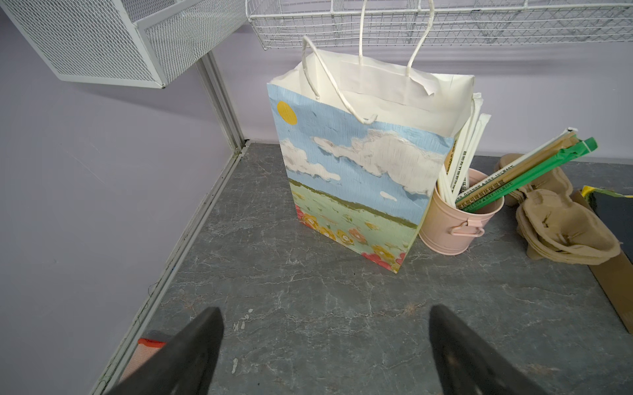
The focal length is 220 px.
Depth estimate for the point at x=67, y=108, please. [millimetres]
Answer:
303 millimetres
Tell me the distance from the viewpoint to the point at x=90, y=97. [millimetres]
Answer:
327 millimetres
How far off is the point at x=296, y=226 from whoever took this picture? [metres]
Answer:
0.459 metres
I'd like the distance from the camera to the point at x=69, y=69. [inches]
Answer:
10.1 inches
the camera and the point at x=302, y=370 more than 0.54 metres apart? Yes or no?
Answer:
No
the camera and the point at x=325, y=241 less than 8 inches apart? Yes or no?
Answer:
No
